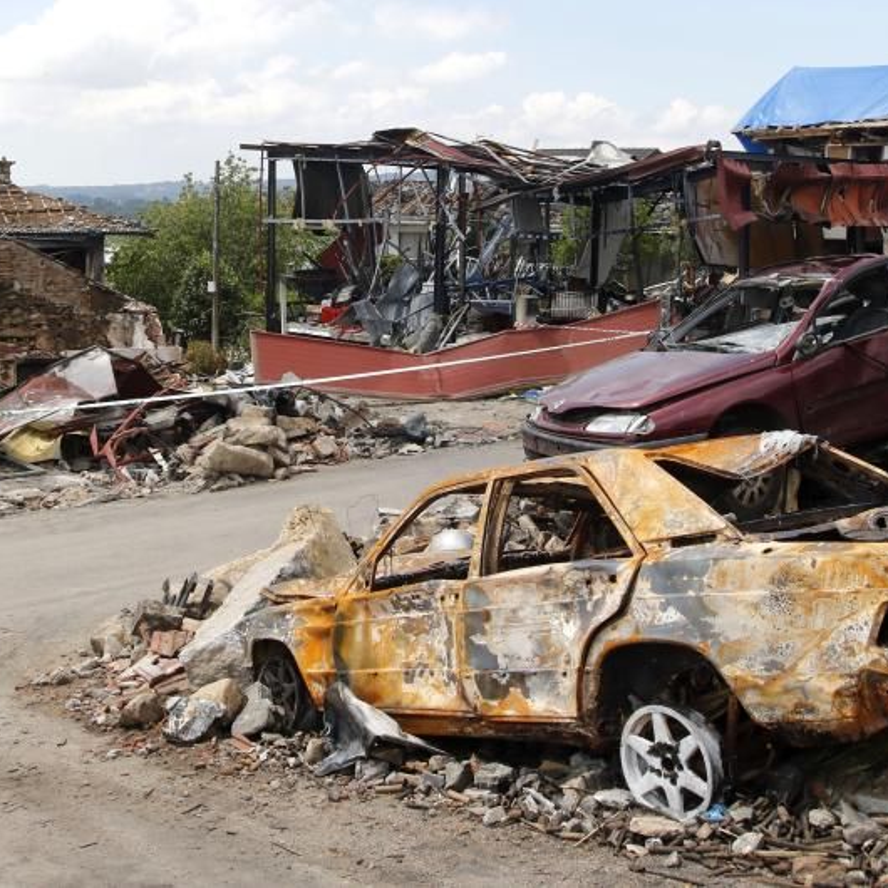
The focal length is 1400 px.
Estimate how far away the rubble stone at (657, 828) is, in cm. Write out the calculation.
Edges: (627, 825), (687, 830)
True span ≈ 22.7 cm
Apparent span = √((687 - 627)² + (830 - 825)²) = 60 px
Distance from the camera = focal length × true span / apparent span = 1400 × 22.7 / 60 = 529.7 cm
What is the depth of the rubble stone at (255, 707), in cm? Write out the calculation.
Edges: (261, 683), (239, 739)
True span ≈ 30.4 cm
Apparent span = √((261 - 239)² + (739 - 683)²) = 60 px
Distance from the camera = focal length × true span / apparent span = 1400 × 30.4 / 60 = 709.3 cm
